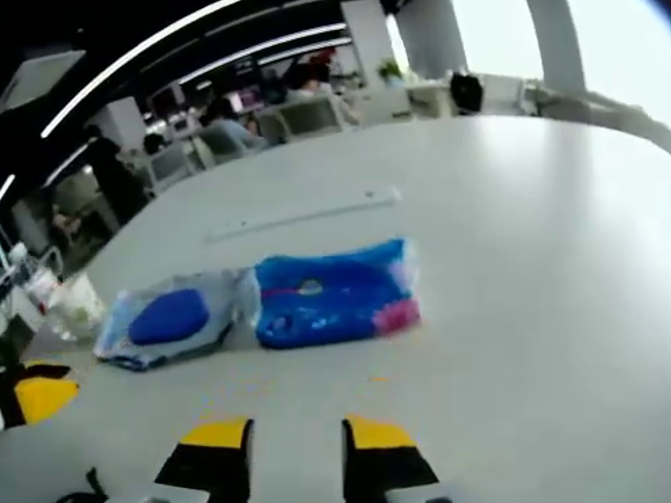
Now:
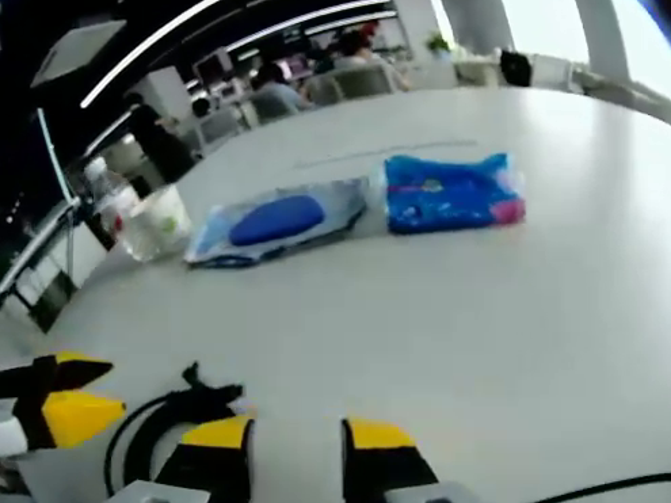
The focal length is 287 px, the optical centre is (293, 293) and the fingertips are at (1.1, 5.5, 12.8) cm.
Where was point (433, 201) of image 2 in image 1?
[308, 308]
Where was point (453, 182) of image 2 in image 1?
[336, 281]
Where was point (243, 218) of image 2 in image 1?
[142, 311]
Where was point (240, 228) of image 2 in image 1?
[138, 324]
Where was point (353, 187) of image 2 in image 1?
[236, 283]
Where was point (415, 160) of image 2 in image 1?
[291, 259]
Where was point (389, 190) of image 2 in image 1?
[262, 295]
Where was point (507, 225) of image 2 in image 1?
[395, 334]
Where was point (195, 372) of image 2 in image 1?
[94, 476]
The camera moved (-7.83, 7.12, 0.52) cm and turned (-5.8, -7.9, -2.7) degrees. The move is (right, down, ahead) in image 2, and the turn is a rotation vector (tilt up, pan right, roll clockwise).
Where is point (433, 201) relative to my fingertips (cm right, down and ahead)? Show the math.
Match in image 1: (308, 308)
Lens distortion: too large to triangulate
Depth by eye ~ 22.0 cm
Right of the camera ~ 12.2 cm
Down from the camera ~ -8.0 cm
From the fingertips = (right, down, depth) - fingertips = (12.2, -8.0, 22.0) - (1.1, 5.5, 12.8) = (11.1, -13.5, 9.2) cm
If I closed now, would that point be between the fingertips? no
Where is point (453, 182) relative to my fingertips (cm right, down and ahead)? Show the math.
Match in image 1: (336, 281)
Lens distortion: too large to triangulate
Depth by eye ~ 22.1 cm
Right of the camera ~ 14.8 cm
Down from the camera ~ -10.3 cm
From the fingertips = (right, down, depth) - fingertips = (14.8, -10.3, 22.1) - (1.1, 5.5, 12.8) = (13.7, -15.8, 9.3) cm
If I closed now, would that point be between the fingertips? no
